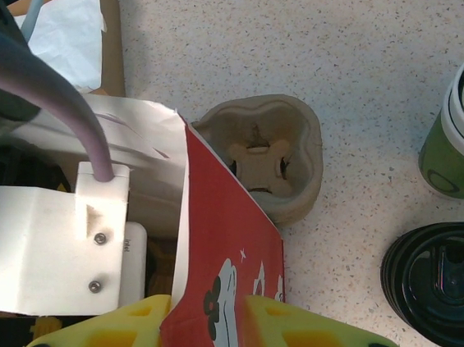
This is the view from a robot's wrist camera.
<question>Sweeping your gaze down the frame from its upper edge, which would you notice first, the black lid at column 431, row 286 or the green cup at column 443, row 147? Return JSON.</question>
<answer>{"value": "the green cup"}</answer>
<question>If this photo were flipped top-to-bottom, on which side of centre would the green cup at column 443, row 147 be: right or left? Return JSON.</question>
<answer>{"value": "right"}</answer>
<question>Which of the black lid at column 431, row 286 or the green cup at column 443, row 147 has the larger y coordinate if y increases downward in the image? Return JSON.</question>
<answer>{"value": "the black lid"}</answer>
